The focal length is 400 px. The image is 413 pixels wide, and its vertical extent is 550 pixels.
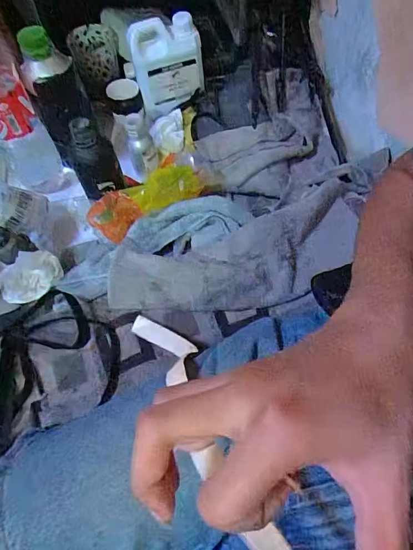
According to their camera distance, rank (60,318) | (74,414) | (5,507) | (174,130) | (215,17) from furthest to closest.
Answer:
(215,17) → (174,130) → (60,318) → (74,414) → (5,507)

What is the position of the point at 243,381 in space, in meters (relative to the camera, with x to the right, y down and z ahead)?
(0.017, 0.049, 0.183)

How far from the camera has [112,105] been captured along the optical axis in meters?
0.76

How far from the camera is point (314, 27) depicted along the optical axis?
29.10 inches

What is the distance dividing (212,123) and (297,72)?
18.5 cm

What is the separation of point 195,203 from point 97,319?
0.21m

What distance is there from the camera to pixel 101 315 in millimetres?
533

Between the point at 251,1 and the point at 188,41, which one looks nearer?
the point at 188,41

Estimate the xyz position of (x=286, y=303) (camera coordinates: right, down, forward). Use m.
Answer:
(0.104, 0.037, 0.524)

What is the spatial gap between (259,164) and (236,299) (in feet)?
0.85

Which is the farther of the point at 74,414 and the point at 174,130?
the point at 174,130

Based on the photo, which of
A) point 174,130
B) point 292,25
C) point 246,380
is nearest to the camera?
point 246,380

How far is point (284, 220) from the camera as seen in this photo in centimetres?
54.2

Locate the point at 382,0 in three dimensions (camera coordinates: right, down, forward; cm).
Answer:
(23.4, -36.4, 53.1)

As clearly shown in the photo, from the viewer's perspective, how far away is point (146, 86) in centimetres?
73.5

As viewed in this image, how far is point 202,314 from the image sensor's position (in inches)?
20.68

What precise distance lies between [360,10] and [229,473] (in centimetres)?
69.8

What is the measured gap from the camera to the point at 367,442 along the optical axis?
165mm

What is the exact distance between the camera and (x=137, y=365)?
501 mm

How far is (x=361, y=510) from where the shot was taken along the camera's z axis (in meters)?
0.16

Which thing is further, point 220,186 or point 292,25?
point 292,25

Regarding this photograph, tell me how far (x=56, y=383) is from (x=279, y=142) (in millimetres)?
517

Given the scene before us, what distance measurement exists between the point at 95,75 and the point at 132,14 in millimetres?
183
